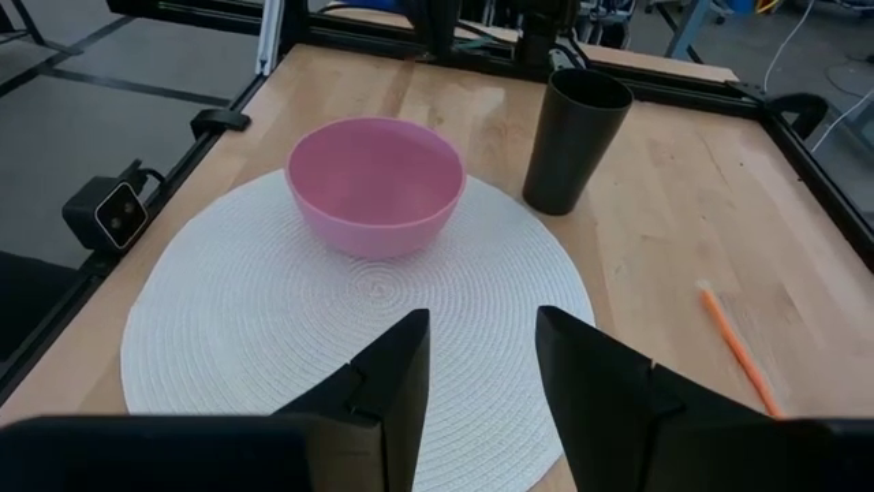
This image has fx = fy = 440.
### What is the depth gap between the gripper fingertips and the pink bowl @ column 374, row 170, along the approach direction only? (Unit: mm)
334 millimeters

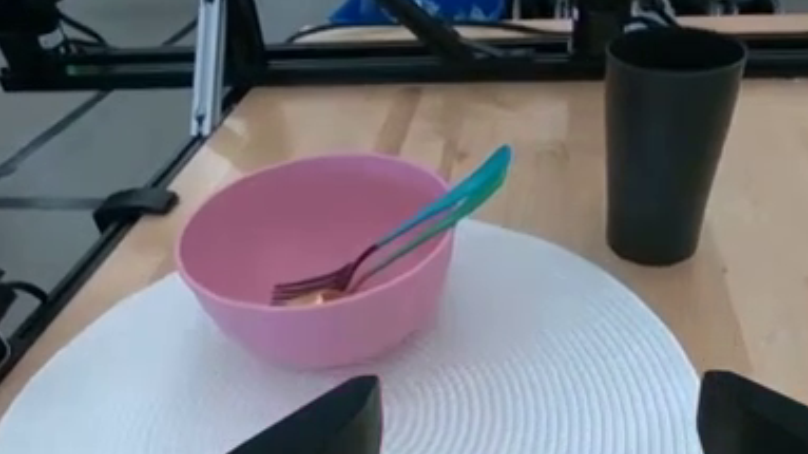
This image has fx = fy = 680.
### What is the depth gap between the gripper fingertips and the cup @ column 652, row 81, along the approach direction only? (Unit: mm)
279 millimeters

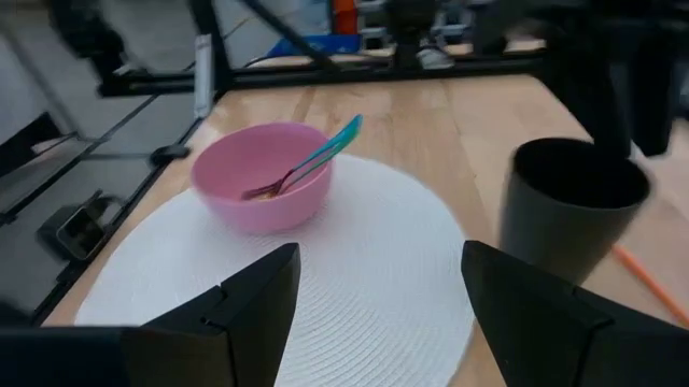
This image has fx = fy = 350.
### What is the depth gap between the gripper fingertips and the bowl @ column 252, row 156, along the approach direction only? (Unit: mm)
301 millimeters

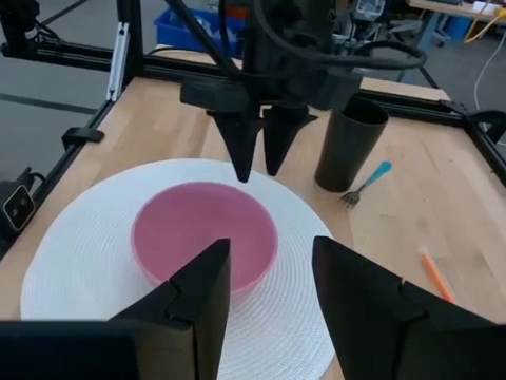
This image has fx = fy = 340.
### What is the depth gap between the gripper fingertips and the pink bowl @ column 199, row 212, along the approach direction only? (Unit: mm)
272 millimeters

